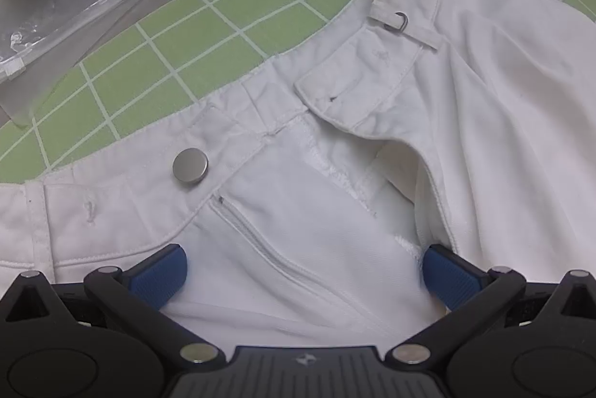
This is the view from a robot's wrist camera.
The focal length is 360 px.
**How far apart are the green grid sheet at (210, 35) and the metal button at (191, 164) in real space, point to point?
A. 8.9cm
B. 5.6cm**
A

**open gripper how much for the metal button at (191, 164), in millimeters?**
16mm

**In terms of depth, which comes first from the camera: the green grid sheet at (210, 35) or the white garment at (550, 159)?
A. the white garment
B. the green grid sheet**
A

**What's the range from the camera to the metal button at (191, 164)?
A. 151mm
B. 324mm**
A

